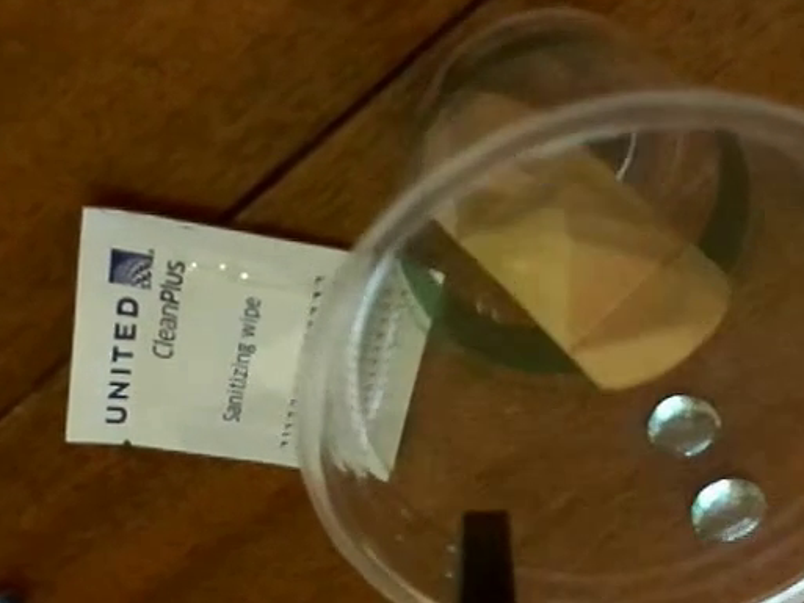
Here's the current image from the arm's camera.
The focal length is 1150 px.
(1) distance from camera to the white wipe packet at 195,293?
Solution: Roughly 26.2 cm.
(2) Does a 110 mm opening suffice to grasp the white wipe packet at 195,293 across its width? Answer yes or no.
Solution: Yes
